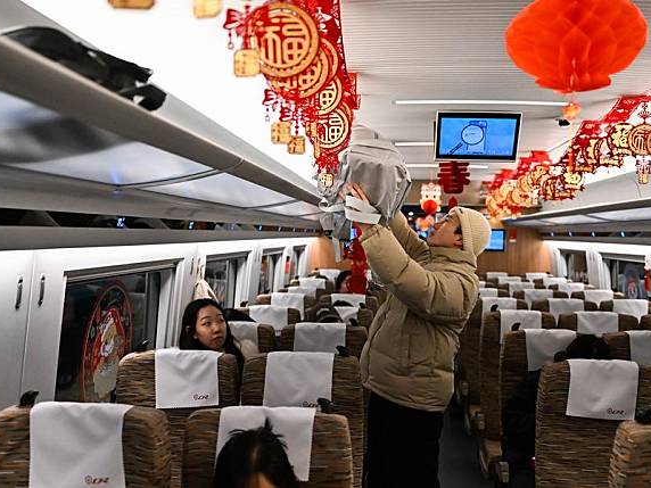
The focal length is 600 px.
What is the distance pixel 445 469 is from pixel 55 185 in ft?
13.8

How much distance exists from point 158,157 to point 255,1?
0.75 metres

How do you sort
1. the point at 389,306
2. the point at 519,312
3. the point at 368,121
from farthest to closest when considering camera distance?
1. the point at 368,121
2. the point at 519,312
3. the point at 389,306

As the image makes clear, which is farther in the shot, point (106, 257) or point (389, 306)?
point (106, 257)

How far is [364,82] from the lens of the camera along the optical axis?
6.31 meters

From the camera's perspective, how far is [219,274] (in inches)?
355

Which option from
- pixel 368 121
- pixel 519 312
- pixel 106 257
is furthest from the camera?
pixel 368 121

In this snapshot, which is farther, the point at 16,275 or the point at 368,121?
the point at 368,121

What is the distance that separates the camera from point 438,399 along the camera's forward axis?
9.89 feet

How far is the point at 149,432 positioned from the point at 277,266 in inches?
423

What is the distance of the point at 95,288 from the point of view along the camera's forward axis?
15.5 ft

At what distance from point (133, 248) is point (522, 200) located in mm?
8110

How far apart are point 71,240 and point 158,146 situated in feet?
4.88

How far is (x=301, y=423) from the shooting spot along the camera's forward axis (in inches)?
88.6

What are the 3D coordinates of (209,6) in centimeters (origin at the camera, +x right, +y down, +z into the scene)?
(-32, -65, 166)

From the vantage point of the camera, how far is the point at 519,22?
219cm

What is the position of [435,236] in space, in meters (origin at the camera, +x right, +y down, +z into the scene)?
(0.59, -0.04, 3.22)

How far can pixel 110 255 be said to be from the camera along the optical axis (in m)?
4.65

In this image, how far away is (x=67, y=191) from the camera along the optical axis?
2.90m

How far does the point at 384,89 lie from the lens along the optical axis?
259 inches

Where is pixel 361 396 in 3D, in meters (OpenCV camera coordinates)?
(0.19, 0.82, 3.23)

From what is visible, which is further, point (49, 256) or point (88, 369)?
point (88, 369)

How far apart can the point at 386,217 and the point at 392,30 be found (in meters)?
2.63
